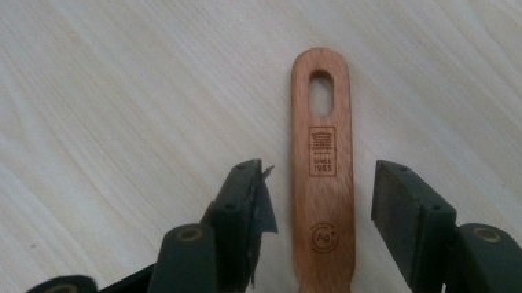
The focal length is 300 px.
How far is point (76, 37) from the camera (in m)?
0.133
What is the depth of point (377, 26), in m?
0.134
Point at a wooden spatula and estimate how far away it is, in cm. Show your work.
Position in the image: (322, 168)
Endpoints: (293, 187), (352, 187)
Apparent size = 352 − 293 = 59 px
Actual size ≈ 2.3 cm
Distance = focal length × actual size / apparent size = 300 × 2.3 / 59 = 11.7 cm
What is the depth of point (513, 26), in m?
0.134
